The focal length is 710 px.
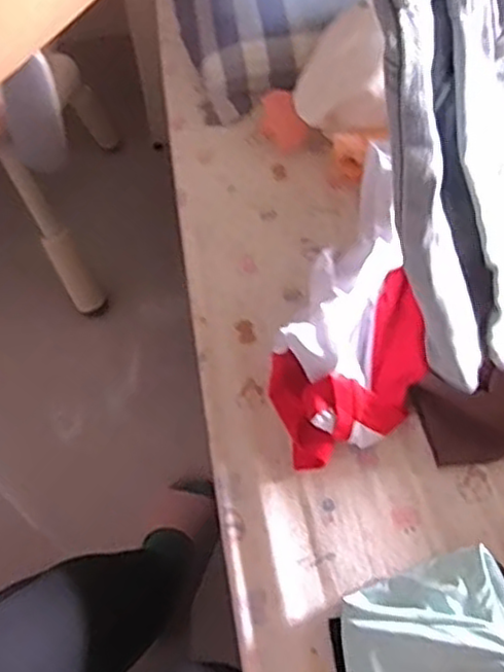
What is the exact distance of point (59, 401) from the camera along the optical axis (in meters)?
1.72

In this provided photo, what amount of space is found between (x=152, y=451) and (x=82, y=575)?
0.69m

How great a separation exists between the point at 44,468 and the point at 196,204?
1.13 m

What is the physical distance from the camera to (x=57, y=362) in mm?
1673

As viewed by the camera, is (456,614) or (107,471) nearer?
(456,614)

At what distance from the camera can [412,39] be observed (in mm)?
276

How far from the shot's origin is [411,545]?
2.067 ft

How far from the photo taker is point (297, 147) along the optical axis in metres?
0.85

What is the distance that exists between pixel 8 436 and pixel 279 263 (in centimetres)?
115.7

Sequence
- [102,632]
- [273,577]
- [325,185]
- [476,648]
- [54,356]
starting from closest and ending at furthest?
1. [476,648]
2. [273,577]
3. [325,185]
4. [102,632]
5. [54,356]

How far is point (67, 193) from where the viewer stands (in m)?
1.51

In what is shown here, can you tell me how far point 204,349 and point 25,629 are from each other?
304 mm

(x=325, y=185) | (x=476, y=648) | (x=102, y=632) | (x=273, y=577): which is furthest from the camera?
(x=102, y=632)

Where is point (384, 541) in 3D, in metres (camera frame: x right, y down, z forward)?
(0.116, 0.179, 0.633)

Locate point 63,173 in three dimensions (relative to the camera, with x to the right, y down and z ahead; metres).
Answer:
(-0.396, -0.344, 1.472)

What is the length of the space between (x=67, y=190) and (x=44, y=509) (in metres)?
0.80

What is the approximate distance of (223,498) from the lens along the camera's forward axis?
0.67 metres

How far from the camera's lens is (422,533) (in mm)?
634

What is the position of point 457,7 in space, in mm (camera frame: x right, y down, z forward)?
(86, -137, 283)

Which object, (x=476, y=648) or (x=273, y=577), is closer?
(x=476, y=648)

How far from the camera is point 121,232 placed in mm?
1581

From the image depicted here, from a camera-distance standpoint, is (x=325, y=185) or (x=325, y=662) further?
(x=325, y=185)

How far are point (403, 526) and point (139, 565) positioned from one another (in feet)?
1.84
